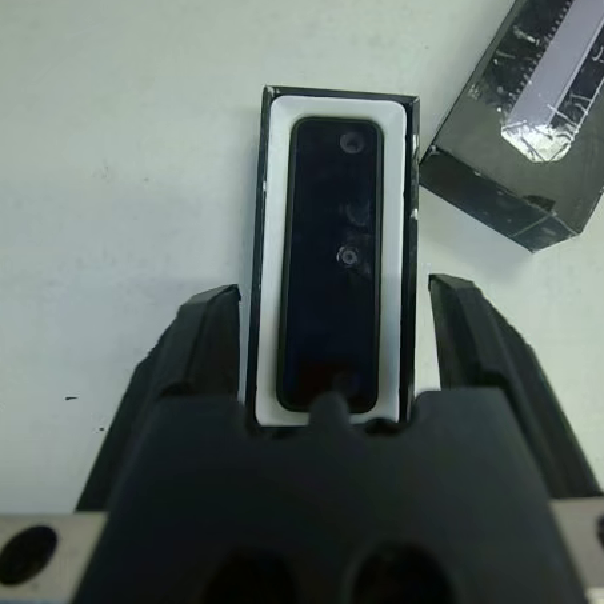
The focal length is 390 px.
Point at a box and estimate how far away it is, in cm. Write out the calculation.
Position in the image: (264, 252)
Endpoints: (253, 257), (414, 263)
Size in the image = √((414 − 253)² + (263 − 257)²) = 161 px
Physical size ≈ 4.9 cm
Distance = focal length × physical size / size in the image = 390 × 4.9 / 161 = 11.9 cm
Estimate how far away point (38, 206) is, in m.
0.134
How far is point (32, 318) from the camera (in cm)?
13.1
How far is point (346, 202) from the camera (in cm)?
12.2
